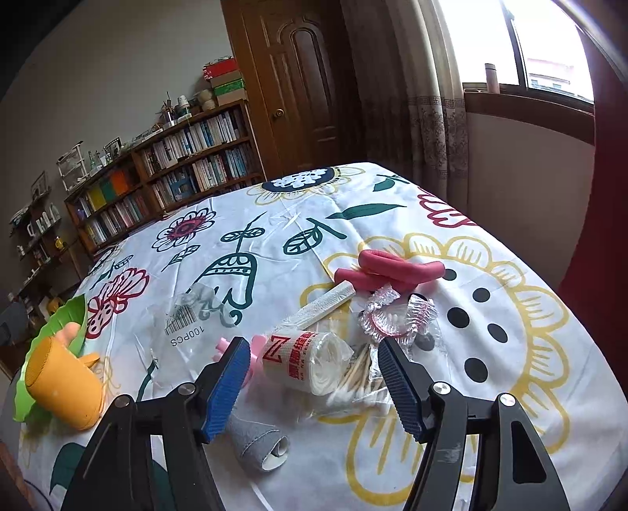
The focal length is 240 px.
If this photo were converted to a disparity image with closer points shown lighter, which would be darker, the white gauze roll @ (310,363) or the pink foam roller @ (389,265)?
the pink foam roller
If a scanner read this picture from top to bottom, which of the pink foam roller or the white gauze roll would get scanned first?
the pink foam roller
If the true camera distance of the white gauze roll were mistakenly recorded as the distance of the pink foam roller, would the recorded value for the pink foam roller be too low or too high?
too low
Suppose the photo is turned upside down. Does the white gauze roll end up nearer the top than the pink foam roller?
yes
